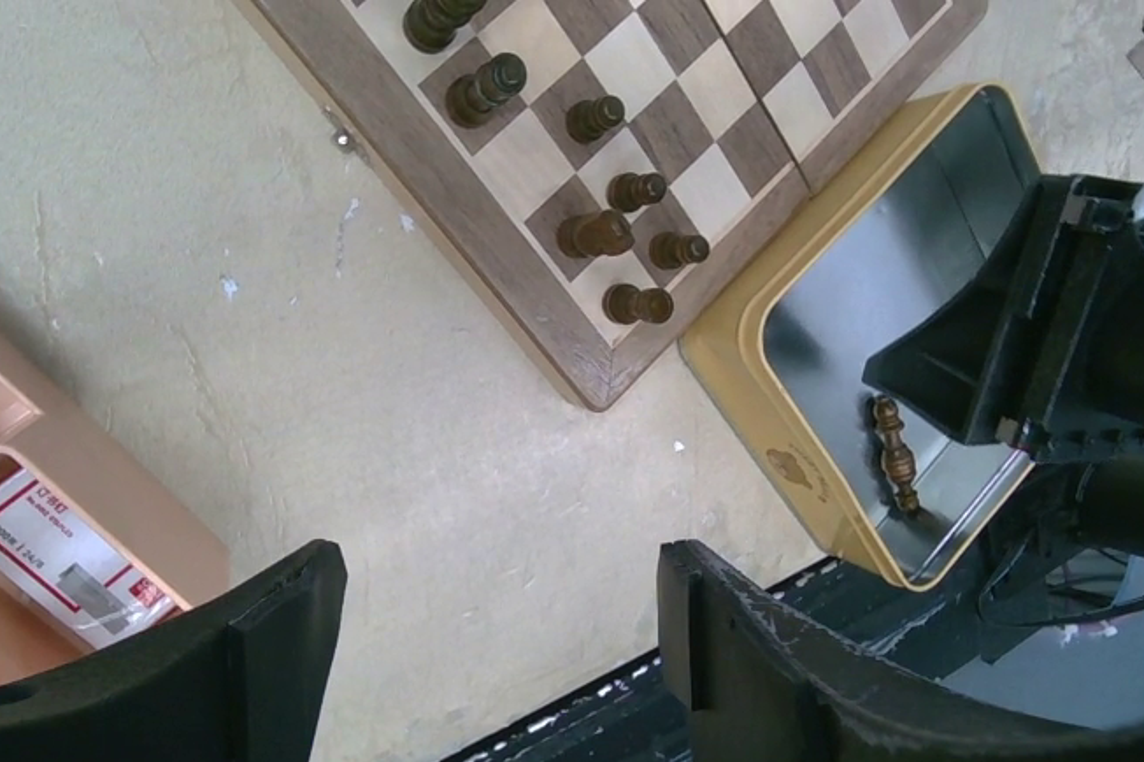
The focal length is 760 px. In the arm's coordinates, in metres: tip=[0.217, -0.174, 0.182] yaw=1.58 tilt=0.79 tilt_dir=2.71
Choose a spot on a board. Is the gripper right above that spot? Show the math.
Board: pixel (716, 78)
Going straight down, the gripper lands at: (358, 437)
Offset right in the picture ≈ 0.144 m
Offset up in the picture ≈ 0.148 m
Picture right, in the arm's axes = (cos(yaw), sin(yaw)) = (cos(1.58), sin(1.58)) = (-0.009, 1.000)
Picture up, in the arm's axes = (-sin(yaw), cos(yaw)) = (-1.000, -0.009)
Move = offset right · picture right + offset up · picture up = 0.144 · (-0.009, 1.000) + 0.148 · (-1.000, -0.009) = (-0.149, 0.143) m
Goal = tip + move = (0.217, -0.174) + (-0.149, 0.143) = (0.068, -0.031) m
Length of the move = √((-0.149)² + 0.143²) = 0.207 m
Lined up (within 0.02 m)? 0.207 ≥ 0.02, so no
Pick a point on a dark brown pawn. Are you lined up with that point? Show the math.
Dark brown pawn: pixel (597, 115)
Going straight down, the gripper lands at: (358, 437)
Offset right in the picture ≈ 0.078 m
Offset up in the picture ≈ 0.120 m
Picture right, in the arm's axes = (cos(yaw), sin(yaw)) = (cos(1.58), sin(1.58)) = (-0.009, 1.000)
Picture up, in the arm's axes = (-sin(yaw), cos(yaw)) = (-1.000, -0.009)
Move = offset right · picture right + offset up · picture up = 0.078 · (-0.009, 1.000) + 0.120 · (-1.000, -0.009) = (-0.121, 0.077) m
Goal = tip + move = (0.217, -0.174) + (-0.121, 0.077) = (0.096, -0.097) m
Length of the move = √((-0.121)² + 0.077²) = 0.143 m
Lined up (within 0.02 m)? 0.143 ≥ 0.02, so no
